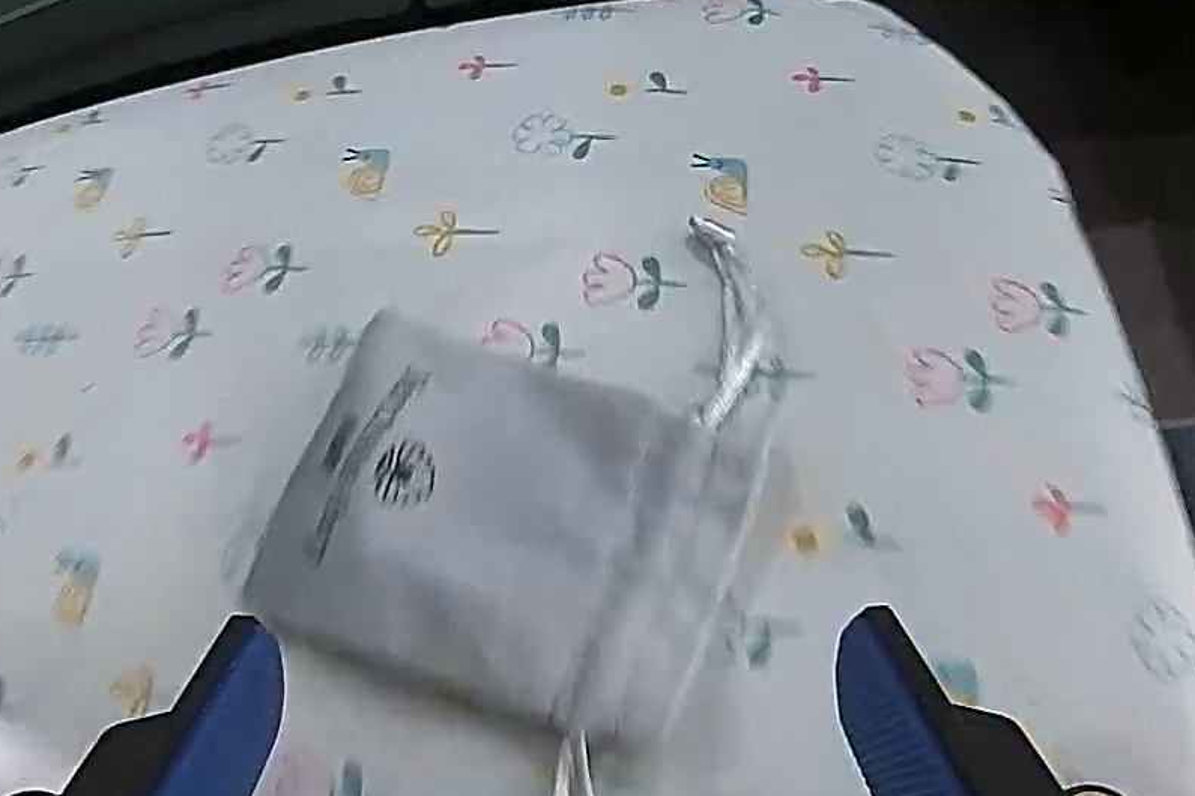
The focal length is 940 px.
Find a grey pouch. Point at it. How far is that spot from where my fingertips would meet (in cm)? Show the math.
Where the fingertips would meet: at (568, 652), depth ≈ 12.9 cm
Grey pouch: at (492, 526), depth ≈ 18.0 cm
Ahead = object depth − fingertip depth = 18.0 − 12.9 = 5.1 cm
Right of the fingertips ≈ -1.4 cm
Down from the fingertips ≈ -1.1 cm
Total distance = √(ahead² + right² + down²) = √(5.1² + (-1.4)² + (-1.1)²) = 5.4 cm
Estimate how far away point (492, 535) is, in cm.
17.9
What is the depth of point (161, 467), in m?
0.21
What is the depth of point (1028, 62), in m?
0.82
